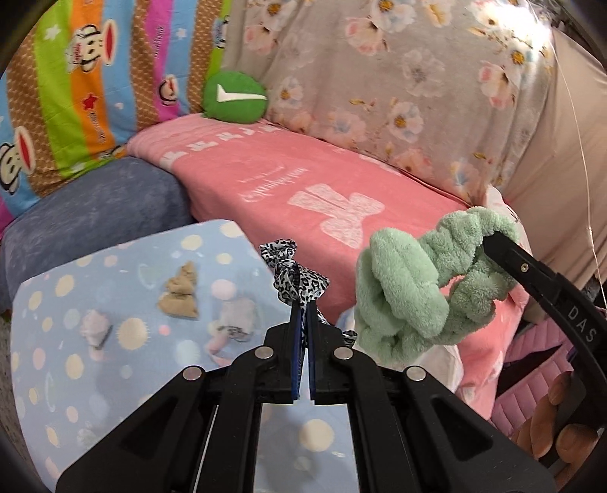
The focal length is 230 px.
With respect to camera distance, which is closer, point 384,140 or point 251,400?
point 251,400

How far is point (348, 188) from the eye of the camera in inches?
28.53

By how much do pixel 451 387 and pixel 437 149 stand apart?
878 mm

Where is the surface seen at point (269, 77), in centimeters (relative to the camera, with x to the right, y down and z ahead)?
(-18.5, -88.9, 98.9)

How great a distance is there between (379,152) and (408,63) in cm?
44.6

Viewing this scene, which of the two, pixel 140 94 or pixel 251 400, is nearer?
pixel 251 400

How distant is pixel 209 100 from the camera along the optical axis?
0.958 metres

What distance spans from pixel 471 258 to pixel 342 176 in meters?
0.699

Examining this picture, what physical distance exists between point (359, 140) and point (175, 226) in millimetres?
866

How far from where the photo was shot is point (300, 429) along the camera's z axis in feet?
0.846

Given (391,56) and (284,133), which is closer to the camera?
(391,56)

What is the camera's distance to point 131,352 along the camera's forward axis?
0.882ft

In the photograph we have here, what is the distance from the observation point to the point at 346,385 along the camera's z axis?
66 mm

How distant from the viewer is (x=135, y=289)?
13.89 inches

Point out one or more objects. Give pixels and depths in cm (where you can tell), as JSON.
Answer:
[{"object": "blue-grey cushion", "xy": [95, 216]}, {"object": "pale pink wad", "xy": [95, 328]}, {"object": "leopard-print scrunchie", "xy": [294, 279]}, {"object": "crumpled brown paper", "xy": [181, 292], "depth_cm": 34.7}, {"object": "blue dotted cloth", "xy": [125, 341], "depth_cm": 27.7}]

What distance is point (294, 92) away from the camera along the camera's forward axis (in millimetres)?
960

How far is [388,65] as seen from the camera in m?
0.690

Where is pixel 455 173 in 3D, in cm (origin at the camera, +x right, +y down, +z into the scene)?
(65.0, -31.4, 81.8)
